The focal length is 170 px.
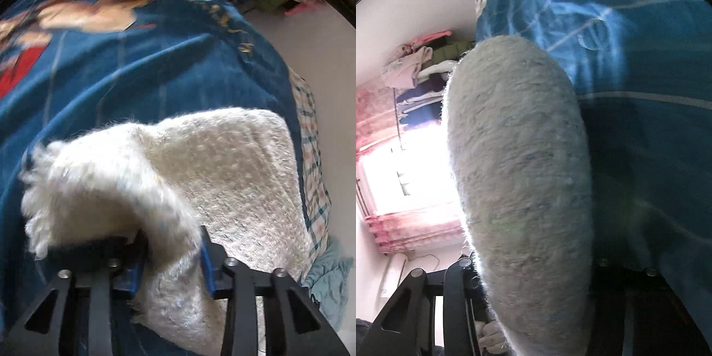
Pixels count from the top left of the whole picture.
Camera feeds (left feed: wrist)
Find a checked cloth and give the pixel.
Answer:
(313, 169)

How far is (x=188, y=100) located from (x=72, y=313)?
213 mm

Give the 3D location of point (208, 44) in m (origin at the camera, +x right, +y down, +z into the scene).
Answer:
(0.056, -0.239, 0.226)

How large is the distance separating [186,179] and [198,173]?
11 millimetres

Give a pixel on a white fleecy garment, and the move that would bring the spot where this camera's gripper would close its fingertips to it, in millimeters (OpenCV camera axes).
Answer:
(225, 175), offset (48, -43, 18)

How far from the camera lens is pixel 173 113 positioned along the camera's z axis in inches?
6.66

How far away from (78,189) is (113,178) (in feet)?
0.063

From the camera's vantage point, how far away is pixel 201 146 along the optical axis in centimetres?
13.6

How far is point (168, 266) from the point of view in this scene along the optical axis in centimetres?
9.0

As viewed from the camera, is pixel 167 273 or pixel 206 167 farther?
pixel 206 167

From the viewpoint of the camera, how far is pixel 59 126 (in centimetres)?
10.5

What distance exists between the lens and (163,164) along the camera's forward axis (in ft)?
0.441

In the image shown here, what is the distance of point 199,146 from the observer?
0.446ft

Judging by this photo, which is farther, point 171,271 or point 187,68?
point 187,68

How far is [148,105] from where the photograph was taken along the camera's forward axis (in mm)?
153

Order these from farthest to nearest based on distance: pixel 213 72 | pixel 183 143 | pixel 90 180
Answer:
pixel 213 72 → pixel 183 143 → pixel 90 180

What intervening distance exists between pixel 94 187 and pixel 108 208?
0.015 metres

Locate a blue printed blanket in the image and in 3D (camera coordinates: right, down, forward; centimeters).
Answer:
(115,90), at (-5.6, -8.1, 13.3)

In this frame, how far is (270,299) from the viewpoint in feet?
0.183

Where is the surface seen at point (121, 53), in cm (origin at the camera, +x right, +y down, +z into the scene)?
(-5.8, -13.2, 13.5)
